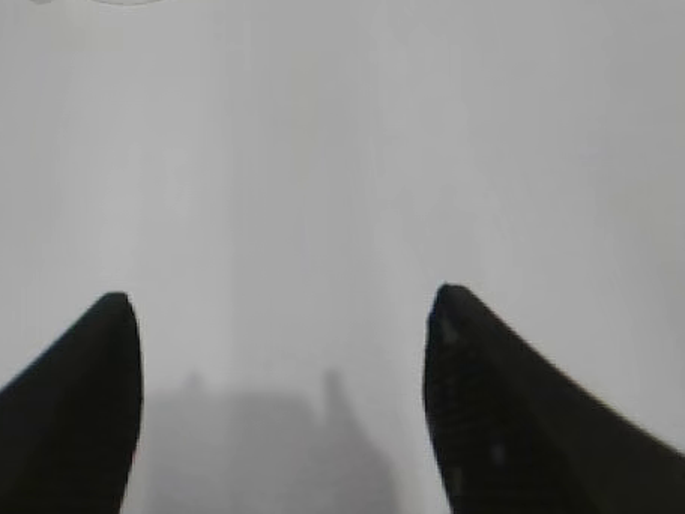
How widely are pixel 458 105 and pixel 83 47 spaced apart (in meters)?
0.191

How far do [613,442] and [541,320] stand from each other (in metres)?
0.220

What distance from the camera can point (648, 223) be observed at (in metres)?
0.319

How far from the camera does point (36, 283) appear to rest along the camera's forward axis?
29.5cm

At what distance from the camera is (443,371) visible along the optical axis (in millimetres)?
115

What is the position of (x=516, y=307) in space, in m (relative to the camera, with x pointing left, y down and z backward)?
(-0.068, 0.019, -0.298)

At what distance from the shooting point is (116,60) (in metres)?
0.357

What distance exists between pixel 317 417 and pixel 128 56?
20.5 cm

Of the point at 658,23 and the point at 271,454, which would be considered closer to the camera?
the point at 271,454

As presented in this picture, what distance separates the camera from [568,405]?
8.8 centimetres

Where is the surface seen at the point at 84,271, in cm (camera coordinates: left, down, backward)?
(10.6, 0.6, -29.9)

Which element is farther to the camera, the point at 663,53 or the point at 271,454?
the point at 663,53

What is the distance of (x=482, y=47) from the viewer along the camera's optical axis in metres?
0.367

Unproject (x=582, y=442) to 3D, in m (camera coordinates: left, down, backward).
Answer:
(-0.025, 0.019, -0.081)

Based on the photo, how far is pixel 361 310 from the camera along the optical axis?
295mm

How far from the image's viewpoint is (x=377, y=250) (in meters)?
0.308

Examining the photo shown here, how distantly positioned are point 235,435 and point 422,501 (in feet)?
0.225

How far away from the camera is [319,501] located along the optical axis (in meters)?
0.261

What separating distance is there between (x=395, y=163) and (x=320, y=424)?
4.78 inches

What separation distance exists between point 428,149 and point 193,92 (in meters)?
0.116
